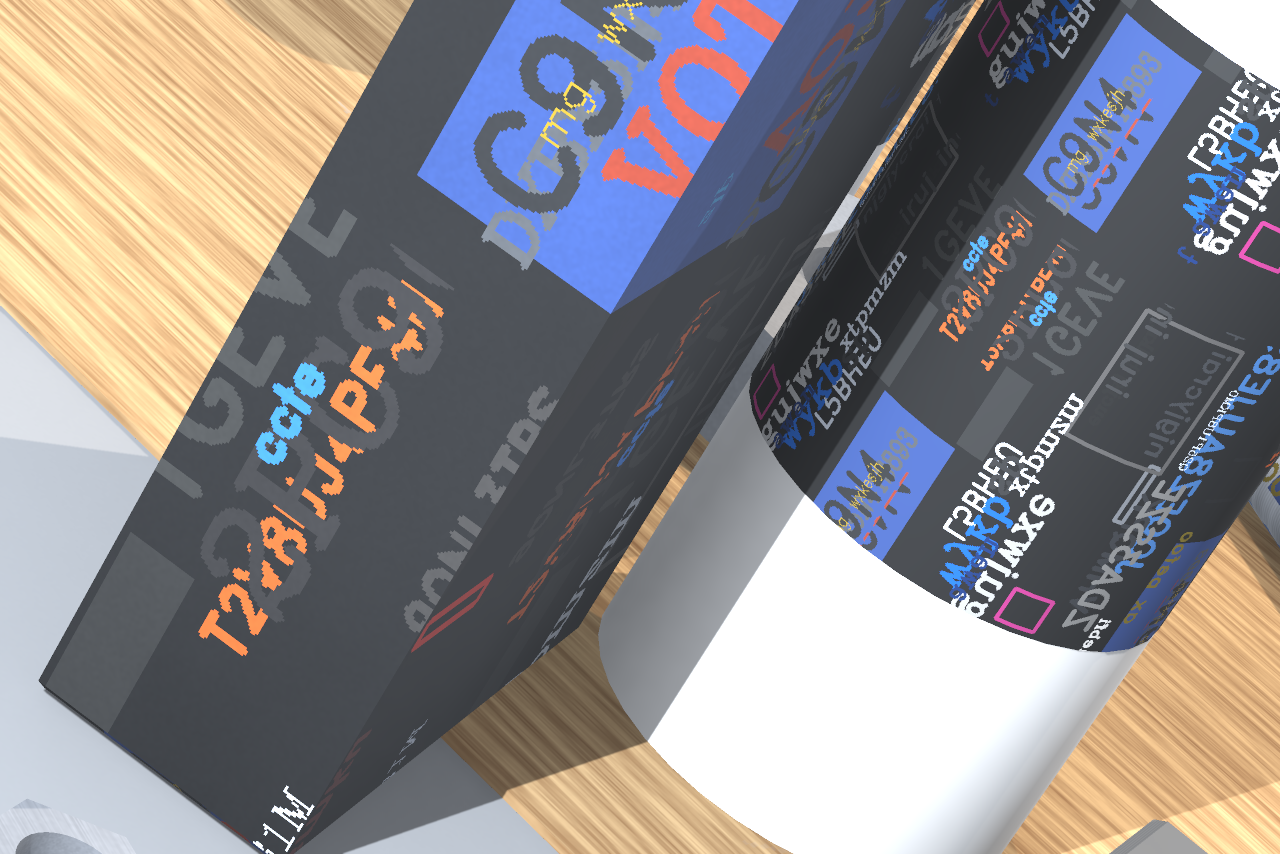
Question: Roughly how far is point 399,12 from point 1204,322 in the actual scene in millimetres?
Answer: The distance of point 399,12 from point 1204,322 is about 222 mm.

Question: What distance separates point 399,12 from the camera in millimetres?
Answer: Relative to the camera, point 399,12 sits at a depth of 670 mm.

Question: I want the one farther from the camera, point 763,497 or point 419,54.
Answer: Of point 763,497 and point 419,54, the camera is farther from point 763,497.

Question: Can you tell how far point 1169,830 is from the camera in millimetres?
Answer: The z-distance from the camera to point 1169,830 is 539 mm.

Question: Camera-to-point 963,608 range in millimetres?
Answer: Point 963,608 has a depth from the camera of 499 mm.

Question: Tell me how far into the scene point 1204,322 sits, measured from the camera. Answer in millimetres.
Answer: From the viewpoint of this photo, point 1204,322 is 481 mm away.

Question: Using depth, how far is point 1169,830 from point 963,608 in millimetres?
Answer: In the real scene, point 1169,830 and point 963,608 are separated by 58 mm, point to point.

